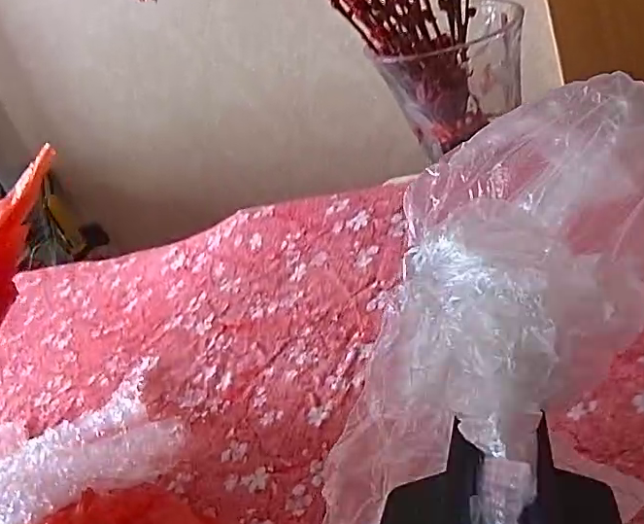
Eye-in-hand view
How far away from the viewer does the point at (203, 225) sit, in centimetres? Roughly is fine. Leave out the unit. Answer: 115
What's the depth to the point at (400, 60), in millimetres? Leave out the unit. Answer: 455
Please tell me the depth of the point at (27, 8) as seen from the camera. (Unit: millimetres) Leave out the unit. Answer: 932
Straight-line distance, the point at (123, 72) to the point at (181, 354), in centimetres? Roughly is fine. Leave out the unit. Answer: 79
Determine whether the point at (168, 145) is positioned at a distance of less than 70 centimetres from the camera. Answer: no
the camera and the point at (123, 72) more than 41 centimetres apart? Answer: yes
